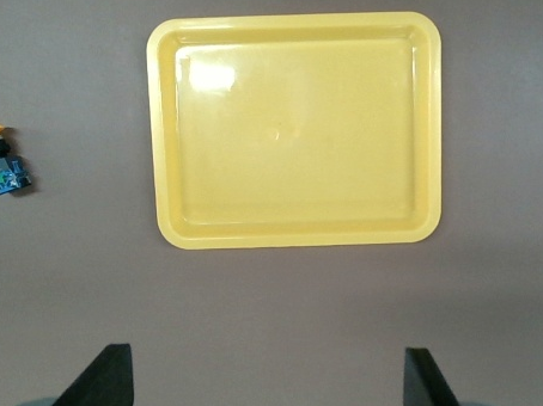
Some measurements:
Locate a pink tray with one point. There isn't a pink tray in this view.
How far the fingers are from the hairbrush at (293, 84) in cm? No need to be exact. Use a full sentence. I can't tell, because I don't see any hairbrush.
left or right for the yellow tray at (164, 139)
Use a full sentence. The yellow tray at (164, 139) is positioned to the gripper's left.
